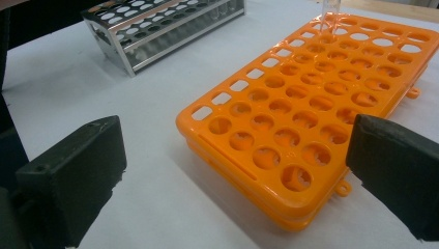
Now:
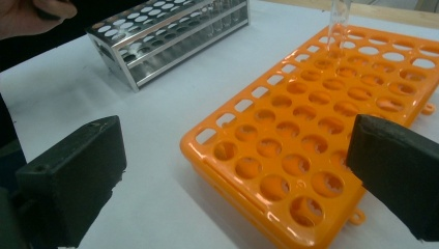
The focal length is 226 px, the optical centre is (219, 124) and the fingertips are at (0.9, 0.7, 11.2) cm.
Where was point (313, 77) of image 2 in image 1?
[305, 60]
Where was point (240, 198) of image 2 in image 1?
[233, 168]
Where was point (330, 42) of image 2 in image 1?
[323, 28]
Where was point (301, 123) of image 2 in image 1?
[293, 101]
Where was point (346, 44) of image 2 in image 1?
[338, 30]
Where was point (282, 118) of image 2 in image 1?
[275, 97]
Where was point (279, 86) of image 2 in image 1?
[273, 68]
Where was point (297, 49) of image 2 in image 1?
[291, 35]
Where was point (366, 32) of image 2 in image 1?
[357, 20]
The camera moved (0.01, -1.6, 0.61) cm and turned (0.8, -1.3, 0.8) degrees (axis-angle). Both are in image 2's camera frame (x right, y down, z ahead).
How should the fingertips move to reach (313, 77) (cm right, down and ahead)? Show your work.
In image 1: (305, 60)
Lens distortion: small
With the camera's turn undone = (305, 60) rotated by (-0.8, 1.3, -0.8) degrees = (310, 62)
Parallax in y = 62 − 77 = -15 px
Pixels from centre = 62 − 124 = -62 px
Depth = (focal length × move down − pixels from centre × move ahead) / parallax = (226 × (-1.6) − (-62) × 0.61) / (-15) = (-361.6 − (-37.82)) / (-15) = -323.78 / (-15) = 21.6 cm
Right of the camera = (x − centre x) × depth / focal length = (313 − 219) × 21.6 / 226 = 9.0 cm
Down from the camera = (y − centre y) × depth / focal length = (77 − 124) × 21.6 / 226 = -4.5 cm
From the fingertips = (right, down, depth) − fingertips = (9.0, -4.5, 21.6) − (0.9, 0.7, 11.2) = (8.1, -5.2, 10.4) cm
Between the fingers? no
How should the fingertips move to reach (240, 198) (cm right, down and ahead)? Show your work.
In image 1: (233, 168)
Lens distortion: small
With the camera's turn undone = (233, 168) rotated by (-0.8, 1.3, -0.8) degrees = (239, 171)
Parallax in y = 171 − 198 = -27 px
Pixels from centre = 171 − 124 = 47 px
Depth = (focal length × move down − pixels from centre × move ahead) / parallax = (226 × (-1.6) − 47 × 0.61) / (-27) = (-361.6 − 28.67) / (-27) = -390.27 / (-27) = 14.5 cm
Right of the camera = (x − centre x) × depth / focal length = (240 − 219) × 14.5 / 226 = 1.3 cm
Down from the camera = (y − centre y) × depth / focal length = (198 − 124) × 14.5 / 226 = 4.7 cm
From the fingertips = (right, down, depth) − fingertips = (1.3, 4.7, 14.5) − (0.9, 0.7, 11.2) = (0.4, 4.0, 3.3) cm
Between the fingers? no
